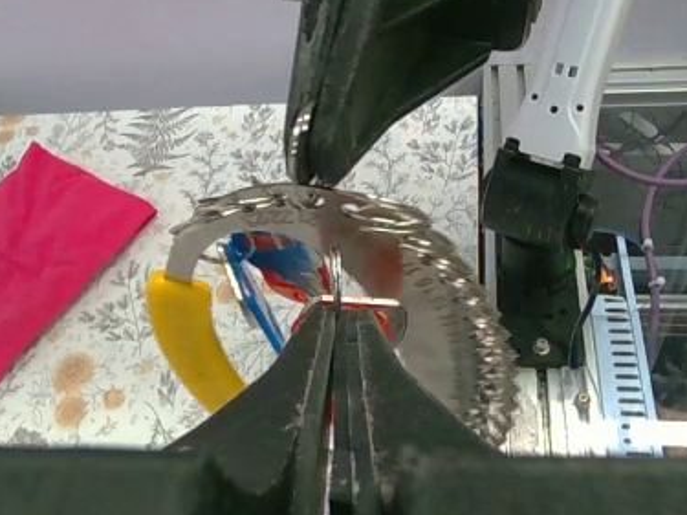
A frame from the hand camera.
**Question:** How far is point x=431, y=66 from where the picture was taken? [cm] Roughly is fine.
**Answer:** Depth: 19 centimetres.

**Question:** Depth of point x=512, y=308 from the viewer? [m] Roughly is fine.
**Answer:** About 0.62 metres from the camera.

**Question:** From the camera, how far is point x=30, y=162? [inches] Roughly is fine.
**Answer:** About 33 inches.

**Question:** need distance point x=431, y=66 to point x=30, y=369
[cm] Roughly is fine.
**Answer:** Around 59 centimetres.

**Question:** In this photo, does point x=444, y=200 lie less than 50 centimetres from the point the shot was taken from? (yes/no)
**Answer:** no

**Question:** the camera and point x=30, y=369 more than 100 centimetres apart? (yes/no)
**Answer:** no

